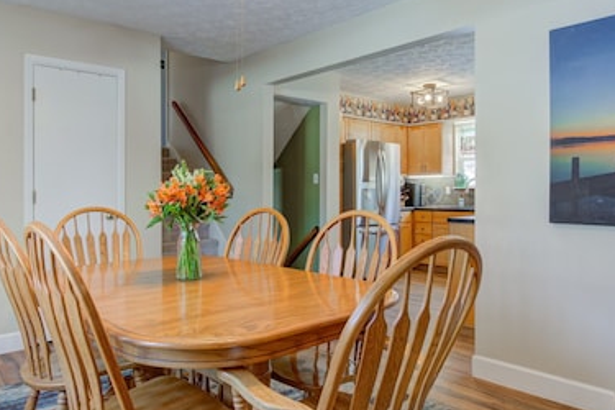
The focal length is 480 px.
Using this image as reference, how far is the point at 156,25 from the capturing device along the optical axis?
11.9 feet

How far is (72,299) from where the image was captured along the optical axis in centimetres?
111

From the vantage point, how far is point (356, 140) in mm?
5896

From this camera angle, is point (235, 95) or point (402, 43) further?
point (235, 95)

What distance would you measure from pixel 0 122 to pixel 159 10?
4.36 feet

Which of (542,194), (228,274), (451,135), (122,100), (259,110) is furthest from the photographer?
(451,135)

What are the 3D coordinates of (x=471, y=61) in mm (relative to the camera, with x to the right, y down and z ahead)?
(1600, -1410, 4685)

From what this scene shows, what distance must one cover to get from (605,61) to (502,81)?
0.52m

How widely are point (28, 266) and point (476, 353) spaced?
2.48m

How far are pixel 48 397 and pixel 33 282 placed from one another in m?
1.55

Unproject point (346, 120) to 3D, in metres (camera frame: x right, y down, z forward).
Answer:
(0.51, -1.13, 6.30)

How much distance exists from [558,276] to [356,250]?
1.15m

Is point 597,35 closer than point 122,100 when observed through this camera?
Yes

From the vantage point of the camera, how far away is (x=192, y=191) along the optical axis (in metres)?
1.79

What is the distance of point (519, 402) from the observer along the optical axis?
8.26 ft

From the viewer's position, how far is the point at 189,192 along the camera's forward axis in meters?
1.79

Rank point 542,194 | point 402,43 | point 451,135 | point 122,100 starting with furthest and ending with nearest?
point 451,135 → point 122,100 → point 402,43 → point 542,194

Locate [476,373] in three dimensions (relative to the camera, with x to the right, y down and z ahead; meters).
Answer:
(0.99, 0.99, 2.85)

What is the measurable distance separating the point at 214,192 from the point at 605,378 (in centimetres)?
208

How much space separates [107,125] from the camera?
366 cm

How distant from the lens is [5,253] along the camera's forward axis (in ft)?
5.50

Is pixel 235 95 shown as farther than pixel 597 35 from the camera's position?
Yes

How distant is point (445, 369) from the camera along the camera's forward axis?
9.74 ft
